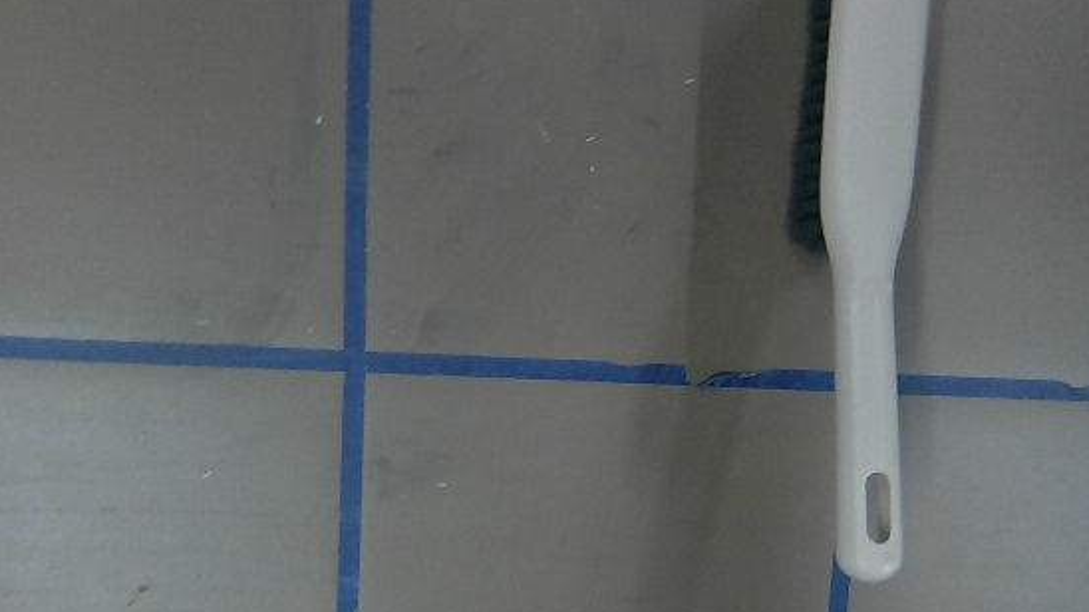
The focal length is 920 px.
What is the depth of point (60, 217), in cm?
39.6
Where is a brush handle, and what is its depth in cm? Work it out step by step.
Pixel: (867, 450)
Edges: (866, 276), (870, 580)
Apparent span = √((870 − 866)² + (580 − 276)²) = 304 px
True span ≈ 12.0 cm
Depth = focal length × true span / apparent span = 920 × 12.0 / 304 = 36.3 cm
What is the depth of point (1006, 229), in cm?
43.5
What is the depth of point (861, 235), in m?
0.370
